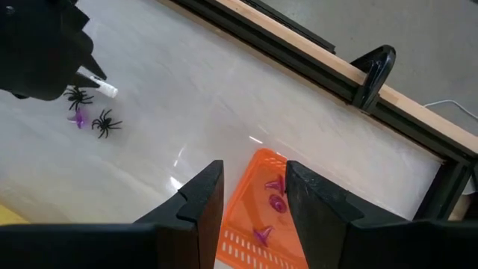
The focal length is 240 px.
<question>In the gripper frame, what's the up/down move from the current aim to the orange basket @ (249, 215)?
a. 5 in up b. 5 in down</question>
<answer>b</answer>
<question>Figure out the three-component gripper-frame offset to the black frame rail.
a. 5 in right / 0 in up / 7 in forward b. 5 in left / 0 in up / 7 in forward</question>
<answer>a</answer>
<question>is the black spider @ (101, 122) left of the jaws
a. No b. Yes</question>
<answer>b</answer>
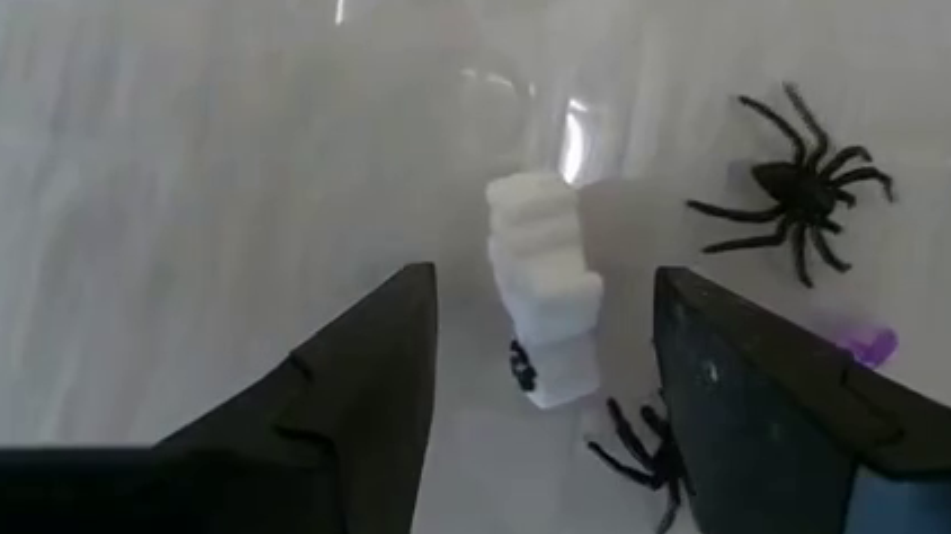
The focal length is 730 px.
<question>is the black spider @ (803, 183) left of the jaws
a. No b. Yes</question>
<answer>a</answer>
